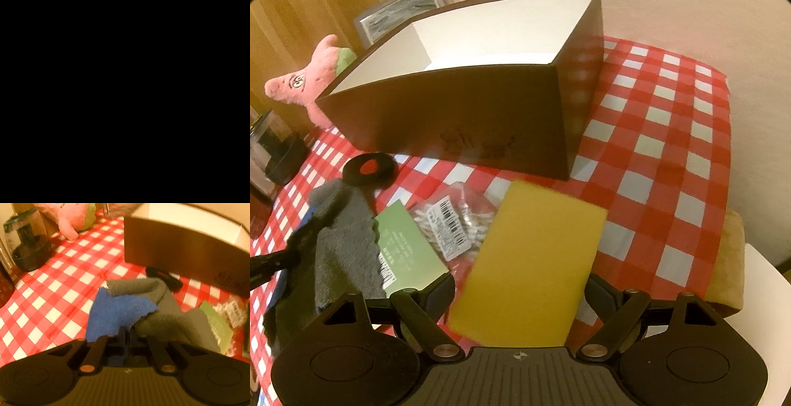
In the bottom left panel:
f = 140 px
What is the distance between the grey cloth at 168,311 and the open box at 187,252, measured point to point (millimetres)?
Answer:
I'd say 130 millimetres.
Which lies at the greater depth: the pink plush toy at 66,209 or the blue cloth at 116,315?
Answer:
Looks like the pink plush toy.
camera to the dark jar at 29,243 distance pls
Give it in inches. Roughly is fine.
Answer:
The dark jar at 29,243 sits about 10 inches away.
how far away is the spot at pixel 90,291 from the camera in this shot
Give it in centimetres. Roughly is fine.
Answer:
Around 27 centimetres.
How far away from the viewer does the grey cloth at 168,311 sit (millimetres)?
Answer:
Somewhere near 198 millimetres.
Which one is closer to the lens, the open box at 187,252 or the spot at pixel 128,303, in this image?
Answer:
The spot at pixel 128,303 is the nearer one.
